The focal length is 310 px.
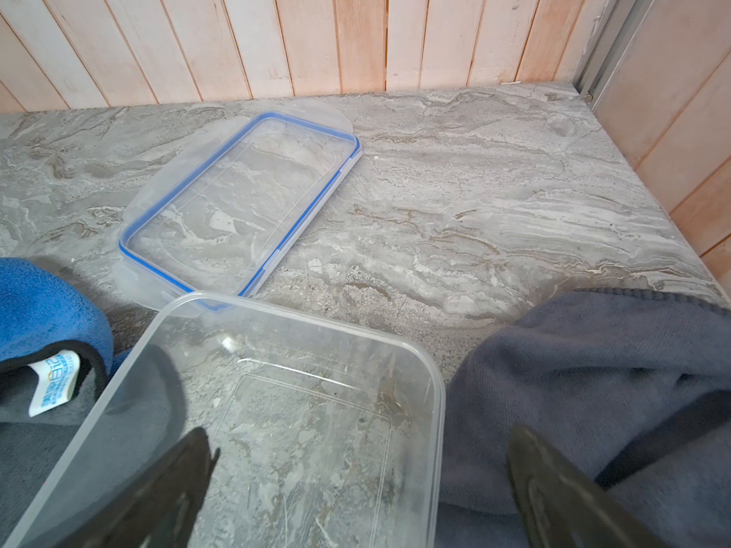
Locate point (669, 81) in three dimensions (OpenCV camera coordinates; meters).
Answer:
(0.336, -0.198, 0.339)

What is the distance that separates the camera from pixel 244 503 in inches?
7.36

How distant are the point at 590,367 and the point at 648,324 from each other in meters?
0.036

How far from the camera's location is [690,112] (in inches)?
12.62

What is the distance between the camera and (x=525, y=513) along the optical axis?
0.086m

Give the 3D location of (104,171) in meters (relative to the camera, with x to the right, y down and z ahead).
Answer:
(-0.319, -0.118, 0.370)

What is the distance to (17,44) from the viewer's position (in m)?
0.411

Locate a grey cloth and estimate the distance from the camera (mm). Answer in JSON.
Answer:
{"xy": [631, 379], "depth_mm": 152}

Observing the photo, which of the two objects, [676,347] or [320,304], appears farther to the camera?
[320,304]

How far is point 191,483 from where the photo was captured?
0.084m

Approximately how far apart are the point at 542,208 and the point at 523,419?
21.5cm

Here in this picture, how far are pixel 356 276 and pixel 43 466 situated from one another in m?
0.239

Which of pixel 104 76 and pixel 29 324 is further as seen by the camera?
pixel 104 76

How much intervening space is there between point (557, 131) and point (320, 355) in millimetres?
363

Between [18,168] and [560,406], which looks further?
[18,168]

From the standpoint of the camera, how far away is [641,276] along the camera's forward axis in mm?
256

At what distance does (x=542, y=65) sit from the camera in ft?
1.427

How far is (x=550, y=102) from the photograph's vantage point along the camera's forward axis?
39.4 cm

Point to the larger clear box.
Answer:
(321, 403)
